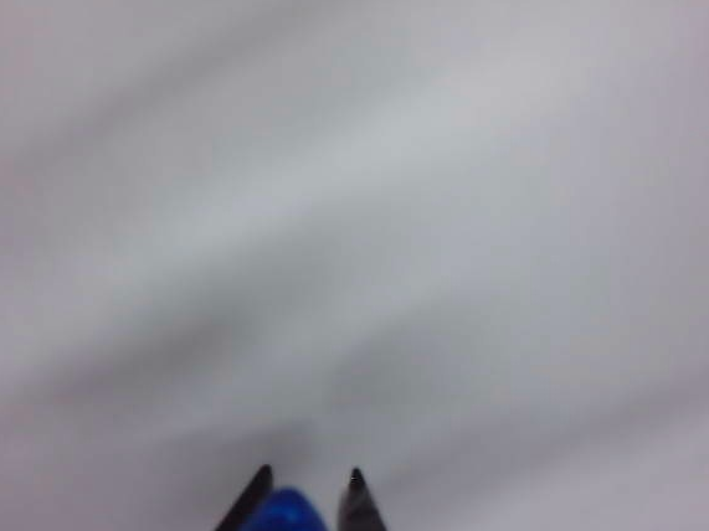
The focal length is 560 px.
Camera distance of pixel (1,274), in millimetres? 110
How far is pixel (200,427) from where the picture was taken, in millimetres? 123
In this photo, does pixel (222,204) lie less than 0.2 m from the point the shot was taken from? Yes.
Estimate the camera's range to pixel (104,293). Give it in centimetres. 11.2
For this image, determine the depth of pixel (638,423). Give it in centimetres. 12.8
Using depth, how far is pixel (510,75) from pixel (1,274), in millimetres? 103
